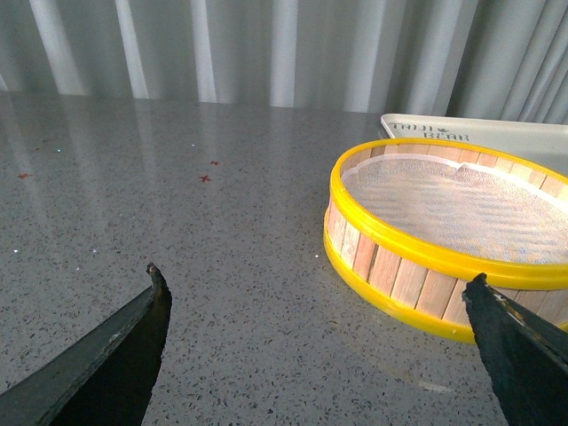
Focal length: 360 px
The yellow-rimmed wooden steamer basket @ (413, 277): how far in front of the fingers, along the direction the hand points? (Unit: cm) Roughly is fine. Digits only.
11

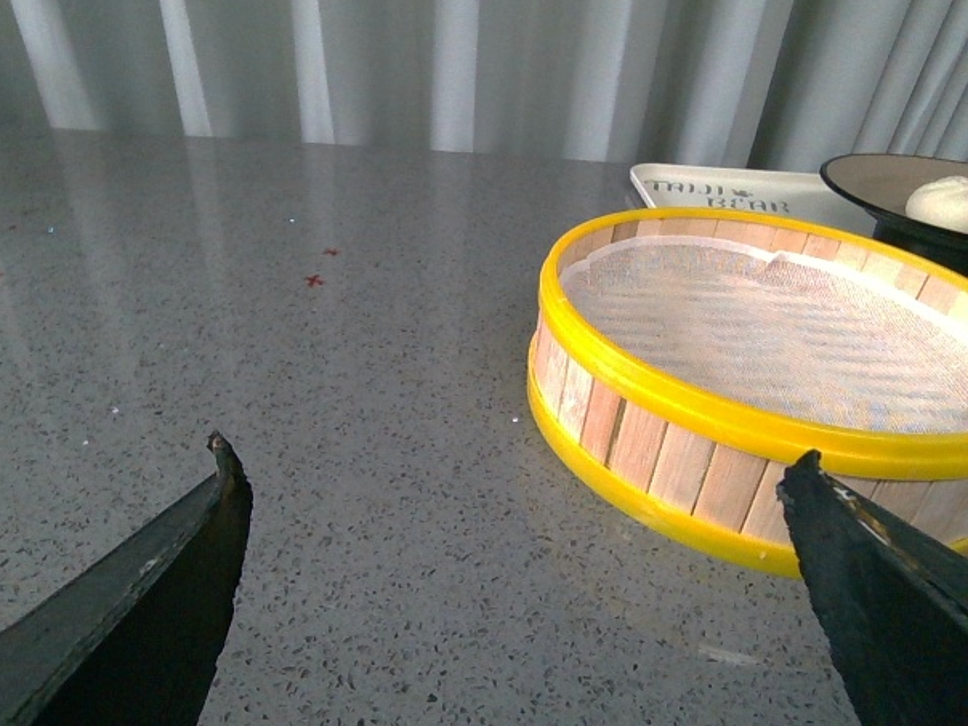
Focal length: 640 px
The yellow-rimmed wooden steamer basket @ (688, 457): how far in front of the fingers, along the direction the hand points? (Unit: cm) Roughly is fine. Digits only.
11

